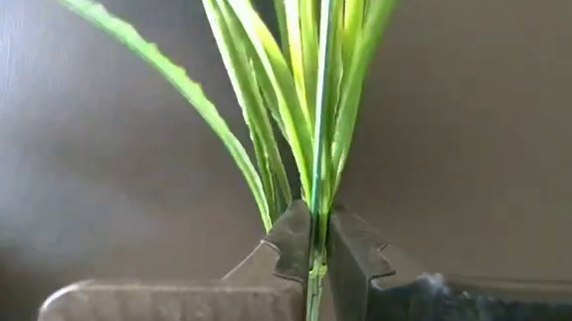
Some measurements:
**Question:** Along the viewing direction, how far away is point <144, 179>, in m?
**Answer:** 0.119 meters

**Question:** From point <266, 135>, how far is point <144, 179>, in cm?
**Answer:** 5.0 centimeters

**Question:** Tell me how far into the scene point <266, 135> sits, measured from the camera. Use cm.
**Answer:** 10.6 centimeters

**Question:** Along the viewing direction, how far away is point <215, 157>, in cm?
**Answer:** 11.6 centimeters

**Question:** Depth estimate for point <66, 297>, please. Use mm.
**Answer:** 34 millimeters

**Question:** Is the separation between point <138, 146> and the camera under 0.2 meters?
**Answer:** yes

